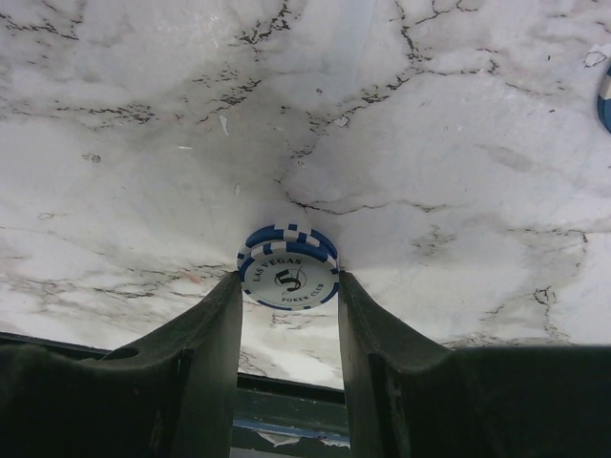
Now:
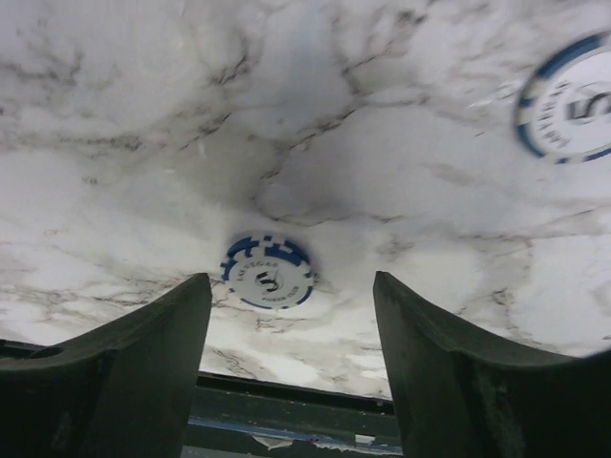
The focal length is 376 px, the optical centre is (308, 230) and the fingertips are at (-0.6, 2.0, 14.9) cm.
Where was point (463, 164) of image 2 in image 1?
[527, 146]
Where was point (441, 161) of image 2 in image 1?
[502, 143]
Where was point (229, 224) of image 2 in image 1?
[250, 211]
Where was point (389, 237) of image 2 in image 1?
[430, 228]
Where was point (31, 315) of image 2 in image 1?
[25, 306]
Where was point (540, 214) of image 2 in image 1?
[604, 206]
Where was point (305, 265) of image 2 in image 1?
[331, 260]
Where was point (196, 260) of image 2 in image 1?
[209, 250]
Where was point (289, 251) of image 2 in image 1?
[316, 244]
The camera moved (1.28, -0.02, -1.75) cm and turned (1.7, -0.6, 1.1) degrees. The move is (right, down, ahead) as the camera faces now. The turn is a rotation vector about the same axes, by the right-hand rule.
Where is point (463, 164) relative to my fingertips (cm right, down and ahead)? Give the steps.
In image 1: (527, 146)
Lens distortion: small
With the camera's turn undone = (527, 146) rotated by (-1.7, 0.6, -1.1) degrees = (529, 153)
Disparity in x = 529 − 463 = 66 px
Pixels from centre = 529 − 308 = 221 px
Depth = (focal length × move right − pixels from centre × move ahead) ÷ disparity = (376 × 1.28 − 221 × (-1.75)) ÷ 66 = (481.28 − (-386.75)) ÷ 66 = 868.03 ÷ 66 = 13.2 cm
Right of the camera = (x − centre x) × depth ÷ focal length = (463 − 308) × 13.2 ÷ 376 = 5.4 cm
Down from the camera = (y − centre y) × depth ÷ focal length = (164 − 230) × 13.2 ÷ 376 = -2.3 cm
Offset = (right, down, depth) − fingertips = (5.4, -2.3, 13.2) − (-0.6, 2.0, 14.9) = (6.0, -4.3, -1.7) cm
If I closed now, would that point be between the fingertips? no
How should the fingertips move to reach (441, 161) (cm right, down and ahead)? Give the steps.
In image 1: (502, 143)
Lens distortion: small
With the camera's turn undone = (502, 143) rotated by (-1.7, 0.6, -1.1) degrees = (504, 151)
Disparity in x = 504 − 441 = 63 px
Pixels from centre = 504 − 308 = 196 px
Depth = (focal length × move right − pixels from centre × move ahead) ÷ disparity = (376 × 1.28 − 196 × (-1.75)) ÷ 63 = (481.28 − (-343)) ÷ 63 = 824.28 ÷ 63 = 13.1 cm
Right of the camera = (x − centre x) × depth ÷ focal length = (441 − 308) × 13.1 ÷ 376 = 4.6 cm
Down from the camera = (y − centre y) × depth ÷ focal length = (161 − 230) × 13.1 ÷ 376 = -2.4 cm
Offset = (right, down, depth) − fingertips = (4.6, -2.4, 13.1) − (-0.6, 2.0, 14.9) = (5.2, -4.4, -1.8) cm
If I closed now, would that point be between the fingertips? no
